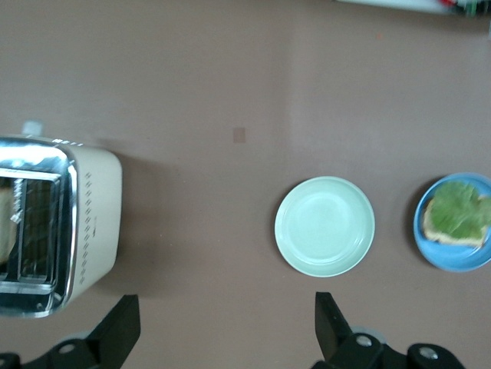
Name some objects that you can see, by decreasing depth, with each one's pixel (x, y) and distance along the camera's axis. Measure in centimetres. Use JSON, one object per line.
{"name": "blue plate", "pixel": [454, 258], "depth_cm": 60.8}
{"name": "light green plate", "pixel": [325, 226], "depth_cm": 59.7}
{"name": "bread slice", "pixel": [430, 231], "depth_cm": 59.2}
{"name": "green lettuce leaf", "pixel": [458, 211], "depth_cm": 57.3}
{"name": "bread slice", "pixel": [8, 227], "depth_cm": 40.1}
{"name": "white and chrome toaster", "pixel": [60, 200], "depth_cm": 39.9}

